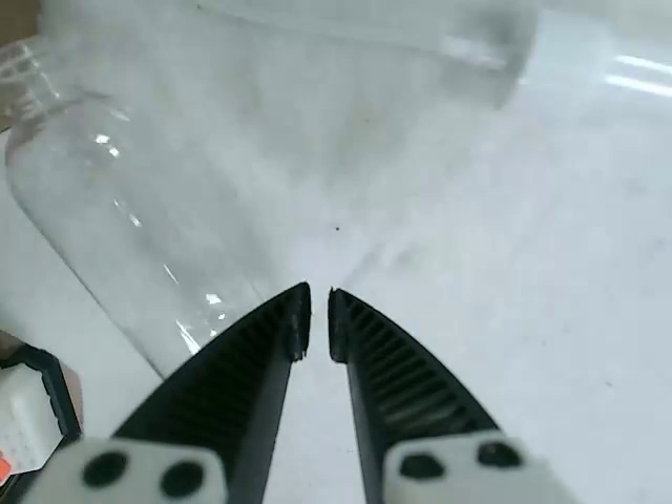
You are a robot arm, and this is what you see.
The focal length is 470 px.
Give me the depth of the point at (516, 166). 5.6 inches
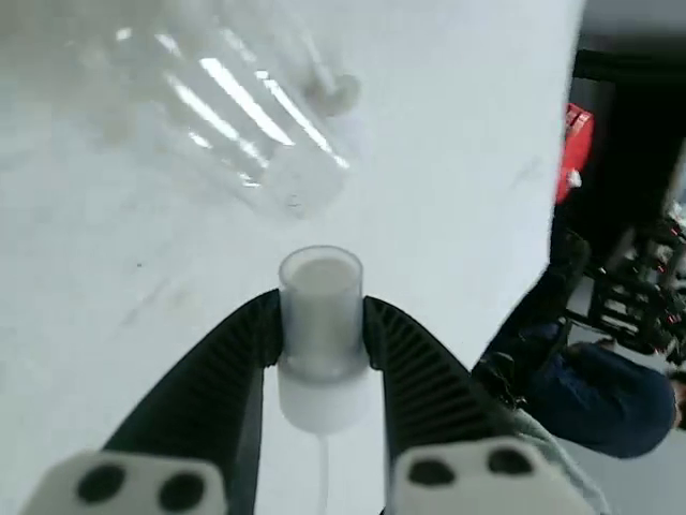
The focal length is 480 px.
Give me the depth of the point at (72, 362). 6.8 inches
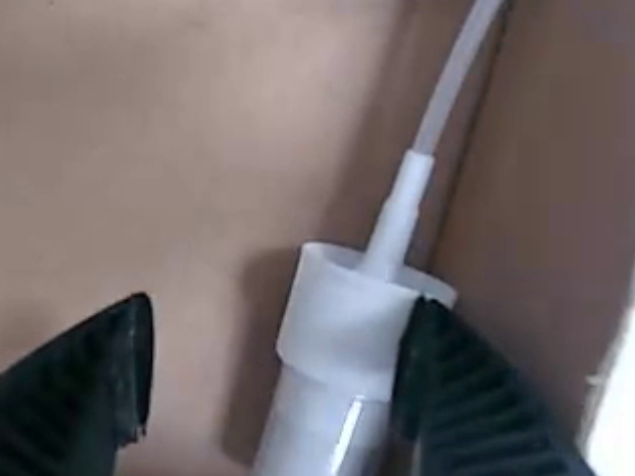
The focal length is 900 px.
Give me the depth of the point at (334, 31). 6.5 inches
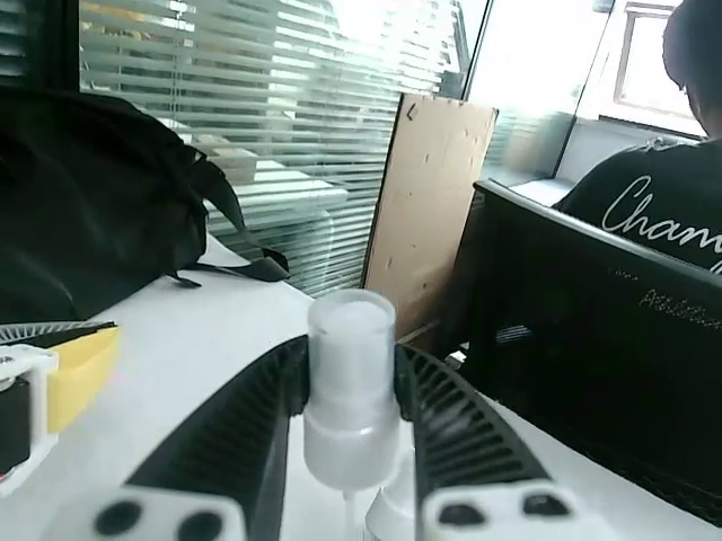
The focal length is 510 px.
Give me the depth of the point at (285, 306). 25.2 inches
